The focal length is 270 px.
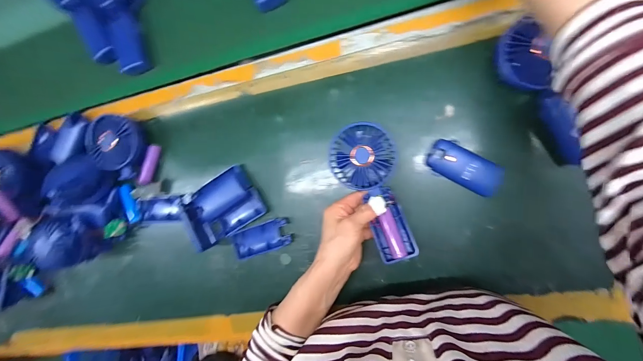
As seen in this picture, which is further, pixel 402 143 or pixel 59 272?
pixel 59 272

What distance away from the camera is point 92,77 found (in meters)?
0.740

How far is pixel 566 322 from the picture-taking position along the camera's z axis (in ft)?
1.173

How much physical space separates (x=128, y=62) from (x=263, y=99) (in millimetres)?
260

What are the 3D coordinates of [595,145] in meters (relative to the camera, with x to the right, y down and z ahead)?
(0.223, -0.029, 0.221)

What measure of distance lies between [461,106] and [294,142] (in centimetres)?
23.8

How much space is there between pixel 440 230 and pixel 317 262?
0.592ft

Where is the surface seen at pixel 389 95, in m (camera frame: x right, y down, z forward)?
(0.095, -0.119, 0.381)

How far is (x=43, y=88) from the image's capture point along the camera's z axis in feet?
2.208

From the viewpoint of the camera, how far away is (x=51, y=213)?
0.433 m

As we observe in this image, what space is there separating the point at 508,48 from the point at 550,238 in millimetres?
243

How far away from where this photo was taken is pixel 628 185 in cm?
19.5

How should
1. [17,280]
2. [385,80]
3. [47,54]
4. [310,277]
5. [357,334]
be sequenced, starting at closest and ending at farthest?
[357,334], [310,277], [385,80], [17,280], [47,54]

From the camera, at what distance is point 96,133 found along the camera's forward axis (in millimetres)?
437

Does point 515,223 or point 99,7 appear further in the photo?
point 99,7

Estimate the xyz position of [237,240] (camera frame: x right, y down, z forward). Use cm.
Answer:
(-13.3, 9.5, 42.9)

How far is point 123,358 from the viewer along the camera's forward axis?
3.875 ft

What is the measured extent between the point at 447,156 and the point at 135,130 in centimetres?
47.3

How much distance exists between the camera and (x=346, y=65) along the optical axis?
381 millimetres

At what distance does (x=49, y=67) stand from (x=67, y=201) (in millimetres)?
460

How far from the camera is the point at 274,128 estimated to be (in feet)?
1.354

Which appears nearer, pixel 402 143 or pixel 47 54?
pixel 402 143

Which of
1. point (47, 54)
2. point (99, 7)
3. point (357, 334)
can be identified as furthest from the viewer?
point (47, 54)
